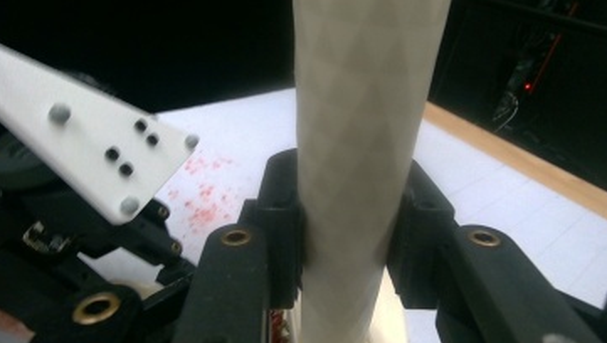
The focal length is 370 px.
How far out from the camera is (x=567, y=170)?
1666mm

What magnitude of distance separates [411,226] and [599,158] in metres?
1.899

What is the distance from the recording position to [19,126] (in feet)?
0.344

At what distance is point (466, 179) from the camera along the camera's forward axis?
38.7cm

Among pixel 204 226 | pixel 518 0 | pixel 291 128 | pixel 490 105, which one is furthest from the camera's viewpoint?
pixel 490 105

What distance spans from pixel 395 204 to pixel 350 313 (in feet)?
0.120

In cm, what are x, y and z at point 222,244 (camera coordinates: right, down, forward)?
(-1.5, 1.4, 7.0)

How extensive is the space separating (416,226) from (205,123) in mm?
380

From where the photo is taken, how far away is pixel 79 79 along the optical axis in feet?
0.499

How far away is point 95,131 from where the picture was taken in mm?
126

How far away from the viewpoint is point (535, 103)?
1.776m

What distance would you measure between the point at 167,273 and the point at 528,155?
0.468 m

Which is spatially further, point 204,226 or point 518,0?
point 518,0

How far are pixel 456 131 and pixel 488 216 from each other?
0.668 feet

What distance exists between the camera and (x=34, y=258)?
0.146 meters

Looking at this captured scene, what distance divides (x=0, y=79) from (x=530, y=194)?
425mm

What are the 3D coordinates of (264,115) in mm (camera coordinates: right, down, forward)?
(-48, -71, 458)

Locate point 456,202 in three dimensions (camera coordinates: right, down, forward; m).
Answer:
(0.148, 0.030, 0.350)

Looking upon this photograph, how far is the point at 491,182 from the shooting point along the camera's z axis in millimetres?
386

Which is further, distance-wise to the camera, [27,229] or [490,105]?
[490,105]

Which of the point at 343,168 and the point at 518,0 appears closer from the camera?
the point at 343,168

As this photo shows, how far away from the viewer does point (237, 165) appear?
1.191 ft

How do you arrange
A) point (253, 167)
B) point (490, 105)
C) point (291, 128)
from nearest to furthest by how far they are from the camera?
1. point (253, 167)
2. point (291, 128)
3. point (490, 105)
